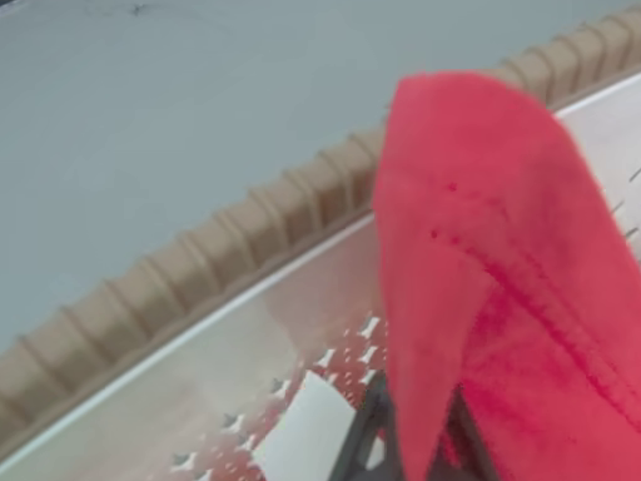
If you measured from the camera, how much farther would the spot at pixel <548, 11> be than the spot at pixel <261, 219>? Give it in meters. 0.249 meters
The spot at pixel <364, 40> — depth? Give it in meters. 0.340 meters
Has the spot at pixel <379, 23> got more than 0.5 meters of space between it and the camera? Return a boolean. false
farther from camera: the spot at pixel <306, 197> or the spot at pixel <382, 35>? the spot at pixel <382, 35>
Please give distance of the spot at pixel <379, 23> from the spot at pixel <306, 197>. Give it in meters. 0.263 meters
